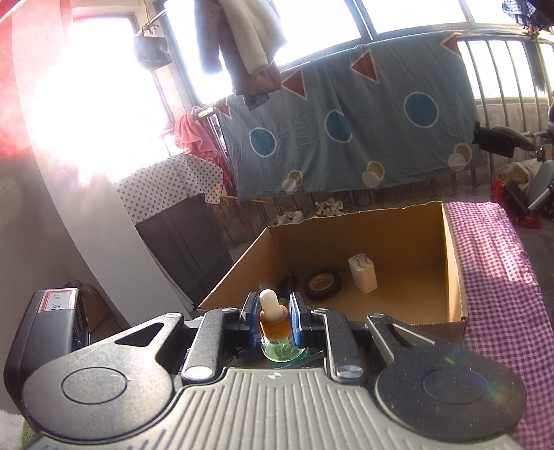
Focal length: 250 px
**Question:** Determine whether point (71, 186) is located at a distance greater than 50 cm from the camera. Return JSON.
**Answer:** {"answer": true}

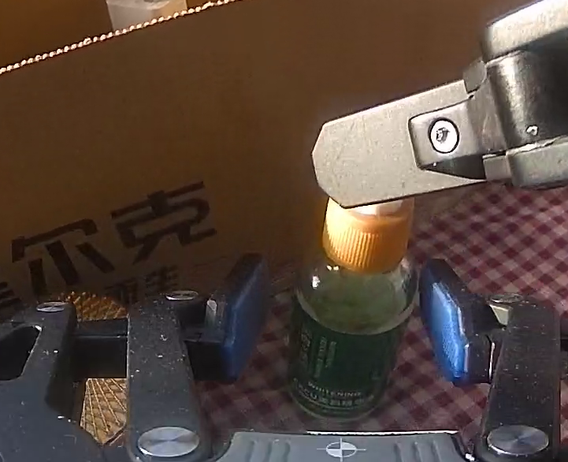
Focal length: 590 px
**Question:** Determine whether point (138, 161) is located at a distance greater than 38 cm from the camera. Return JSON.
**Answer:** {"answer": false}

